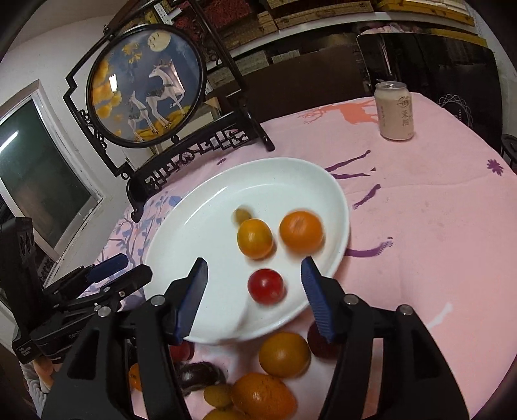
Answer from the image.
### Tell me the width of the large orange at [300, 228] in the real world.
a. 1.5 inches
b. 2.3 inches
a

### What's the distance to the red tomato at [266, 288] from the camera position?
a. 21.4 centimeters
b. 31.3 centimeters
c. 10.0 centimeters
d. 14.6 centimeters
d

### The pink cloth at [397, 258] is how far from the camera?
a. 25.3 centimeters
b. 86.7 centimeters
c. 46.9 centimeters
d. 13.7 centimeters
d

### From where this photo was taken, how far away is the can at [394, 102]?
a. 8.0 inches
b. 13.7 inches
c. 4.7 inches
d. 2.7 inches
a

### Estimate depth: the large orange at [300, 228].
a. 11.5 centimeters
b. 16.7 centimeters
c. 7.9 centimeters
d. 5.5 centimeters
b

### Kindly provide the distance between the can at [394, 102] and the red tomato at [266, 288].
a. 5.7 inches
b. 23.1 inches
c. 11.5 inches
c

